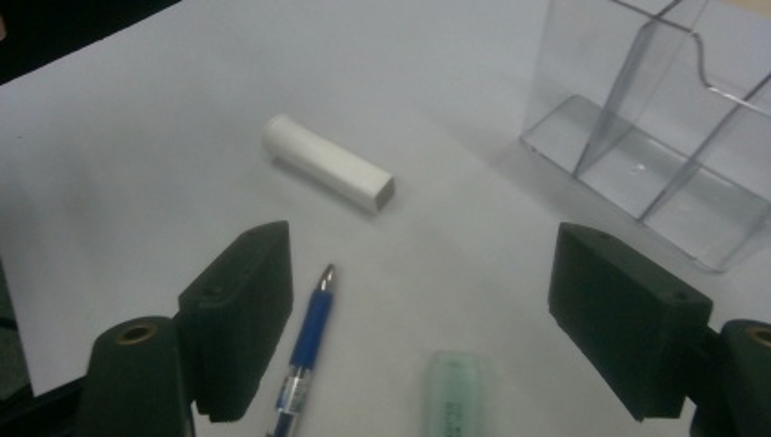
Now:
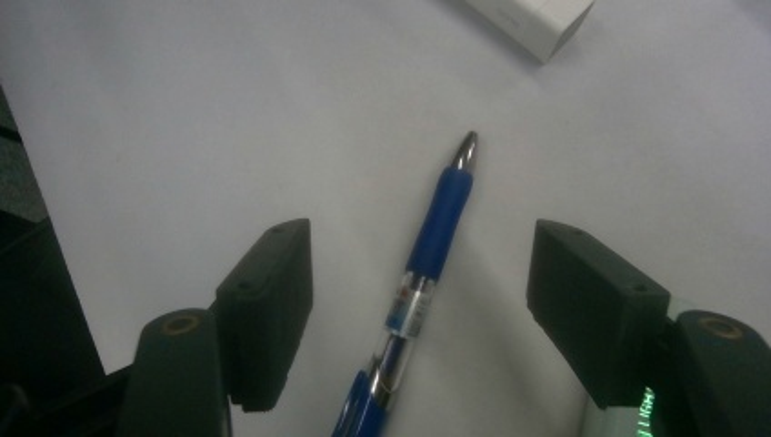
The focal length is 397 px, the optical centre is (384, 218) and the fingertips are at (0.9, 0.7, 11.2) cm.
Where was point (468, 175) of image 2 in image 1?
[329, 293]
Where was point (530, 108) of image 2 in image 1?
[369, 243]
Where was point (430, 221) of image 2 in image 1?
[304, 326]
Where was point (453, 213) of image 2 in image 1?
[318, 320]
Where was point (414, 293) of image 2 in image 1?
[294, 379]
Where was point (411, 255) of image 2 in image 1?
[292, 354]
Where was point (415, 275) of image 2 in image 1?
[295, 367]
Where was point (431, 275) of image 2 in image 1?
[307, 365]
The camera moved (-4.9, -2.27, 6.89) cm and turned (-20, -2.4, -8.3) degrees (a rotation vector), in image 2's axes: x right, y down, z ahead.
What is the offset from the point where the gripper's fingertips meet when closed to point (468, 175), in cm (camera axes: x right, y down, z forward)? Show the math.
Same point in image 1: (329, 293)
Lens distortion: small
Corrected for the turn = (329, 293) rotated by (20, 2.4, 8.3) degrees = (346, 146)
Parallax in x = 346 - 468 = -122 px
Pixels from centre = 346 - 384 = -38 px
Depth = (focal length * move right - pixels from centre * move ahead) / parallax = (397 * (-4.9) - (-38) * 6.89) / (-122) = (-1945.3 - (-261.82)) / (-122) = -1683.48 / (-122) = 13.8 cm
Right of the camera = (x - centre x) * depth / focal length = (468 - 384) * 13.8 / 397 = 2.9 cm
Down from the camera = (y - centre y) * depth / focal length = (175 - 218) * 13.8 / 397 = -1.5 cm
From the fingertips = (right, down, depth) - fingertips = (2.9, -1.5, 13.8) - (0.9, 0.7, 11.2) = (2.0, -2.2, 2.6) cm
Would the fingertips close on that exact spot? no
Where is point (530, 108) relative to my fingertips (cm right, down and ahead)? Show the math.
Same point in image 1: (369, 243)
Lens distortion: small
Corrected for the turn = (369, 243) rotated by (20, 2.4, 8.3) degrees = (392, 100)
Parallax in x = 392 - 530 = -138 px
Pixels from centre = 392 - 384 = 8 px
Depth = (focal length * move right - pixels from centre * move ahead) / parallax = (397 * (-4.9) - 8 * 6.89) / (-138) = (-1945.3 - 55.12) / (-138) = -2000.42 / (-138) = 14.5 cm
Right of the camera = (x - centre x) * depth / focal length = (530 - 384) * 14.5 / 397 = 5.3 cm
Down from the camera = (y - centre y) * depth / focal length = (108 - 218) * 14.5 / 397 = -4.0 cm
From the fingertips = (right, down, depth) - fingertips = (5.3, -4.0, 14.5) - (0.9, 0.7, 11.2) = (4.4, -4.7, 3.3) cm
Would the fingertips close on that exact spot? no
